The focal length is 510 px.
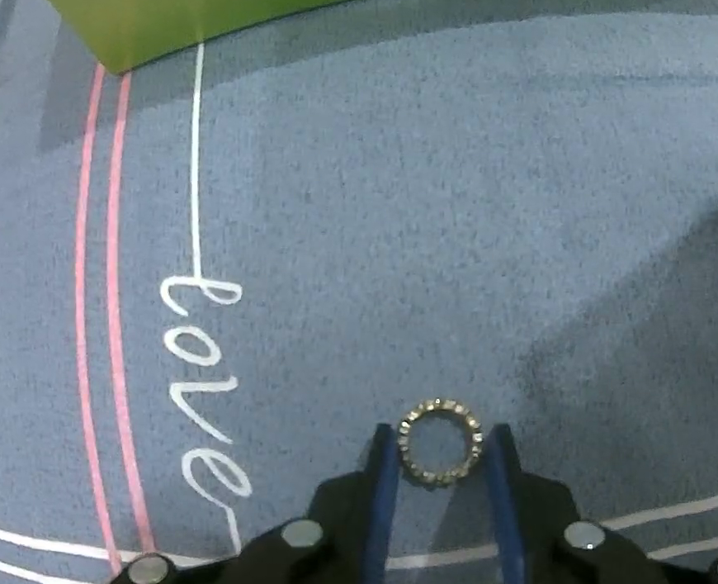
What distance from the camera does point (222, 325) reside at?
0.465ft

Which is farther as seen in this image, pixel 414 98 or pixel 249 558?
pixel 414 98

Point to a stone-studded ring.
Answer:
[439,454]

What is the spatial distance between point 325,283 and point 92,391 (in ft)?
0.27

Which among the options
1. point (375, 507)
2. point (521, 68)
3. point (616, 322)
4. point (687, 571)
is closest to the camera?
point (687, 571)

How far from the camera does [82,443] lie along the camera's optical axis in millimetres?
140

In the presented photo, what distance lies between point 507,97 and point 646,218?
0.06 metres

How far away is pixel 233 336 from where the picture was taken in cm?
14.1

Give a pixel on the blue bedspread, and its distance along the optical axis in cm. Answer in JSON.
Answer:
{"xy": [439, 197], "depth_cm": 14.2}

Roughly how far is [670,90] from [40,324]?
231 millimetres

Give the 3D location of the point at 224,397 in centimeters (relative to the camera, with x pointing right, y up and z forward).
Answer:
(-3.8, -2.9, 13.7)

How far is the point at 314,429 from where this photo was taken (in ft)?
0.43

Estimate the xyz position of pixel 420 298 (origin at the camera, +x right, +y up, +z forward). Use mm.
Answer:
(17, -2, 136)

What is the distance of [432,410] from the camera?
129mm

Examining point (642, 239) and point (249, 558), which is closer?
point (249, 558)

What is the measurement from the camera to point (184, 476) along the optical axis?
0.13 metres

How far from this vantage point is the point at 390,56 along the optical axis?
155 mm

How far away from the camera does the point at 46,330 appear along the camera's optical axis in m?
0.15

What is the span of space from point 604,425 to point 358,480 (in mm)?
71
